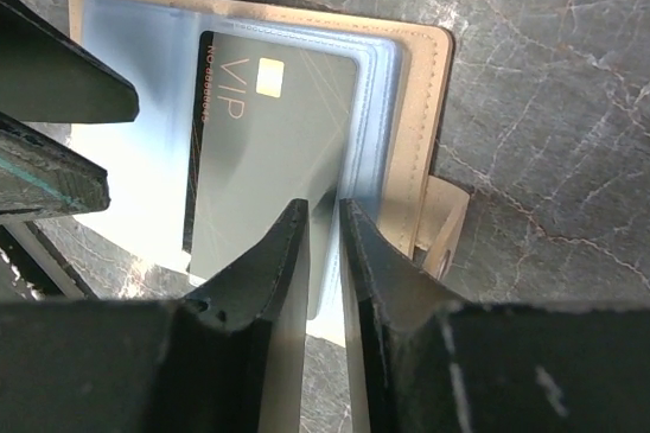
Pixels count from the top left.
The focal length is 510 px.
Question: how far the tan card holder at (424, 210) from gripper fingers
A: 29 mm B: 62 mm
Answer: A

